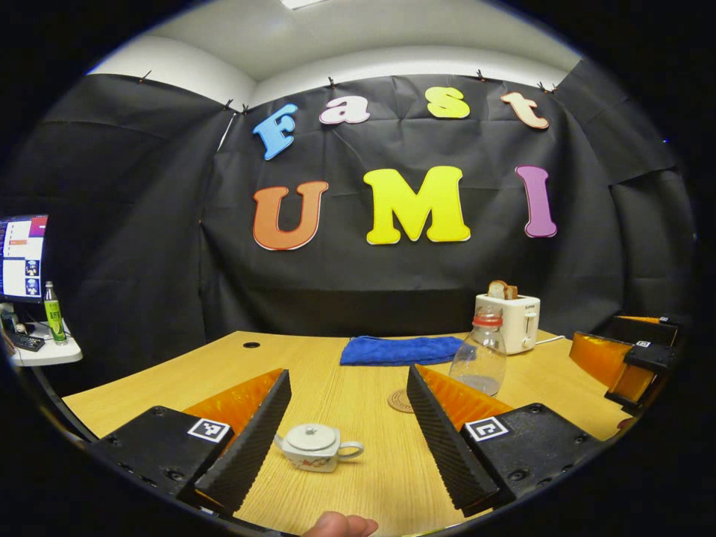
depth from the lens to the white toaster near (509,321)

~48.1 cm.

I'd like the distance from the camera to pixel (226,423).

~6.7 cm.

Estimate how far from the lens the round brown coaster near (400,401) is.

~34.7 cm.

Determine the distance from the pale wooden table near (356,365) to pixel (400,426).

~26.1 cm.

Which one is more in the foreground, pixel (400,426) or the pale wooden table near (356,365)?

Pixel (400,426).

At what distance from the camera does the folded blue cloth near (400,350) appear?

~56.8 cm.

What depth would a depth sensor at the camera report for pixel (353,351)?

~58.6 cm.

